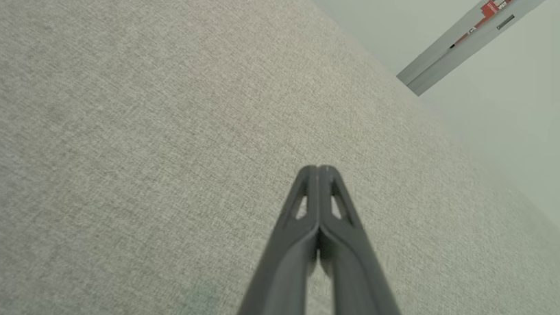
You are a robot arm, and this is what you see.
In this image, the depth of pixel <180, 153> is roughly 7.1 in.
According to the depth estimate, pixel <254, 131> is 8.5 in from the camera.
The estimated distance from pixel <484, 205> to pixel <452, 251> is 4.8 in.
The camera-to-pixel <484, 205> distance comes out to 13.8 in.
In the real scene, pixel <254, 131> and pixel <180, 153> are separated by 2.0 in, point to point.
